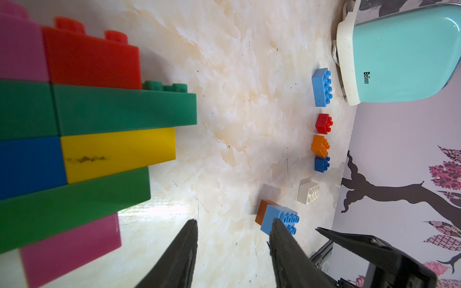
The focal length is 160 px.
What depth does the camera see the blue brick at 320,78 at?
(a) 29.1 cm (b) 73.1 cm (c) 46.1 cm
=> a
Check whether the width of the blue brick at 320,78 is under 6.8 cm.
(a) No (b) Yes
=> b
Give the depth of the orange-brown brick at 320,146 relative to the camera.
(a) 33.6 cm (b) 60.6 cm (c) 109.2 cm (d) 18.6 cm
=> a
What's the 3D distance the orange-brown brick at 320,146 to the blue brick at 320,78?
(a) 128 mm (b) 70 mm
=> a
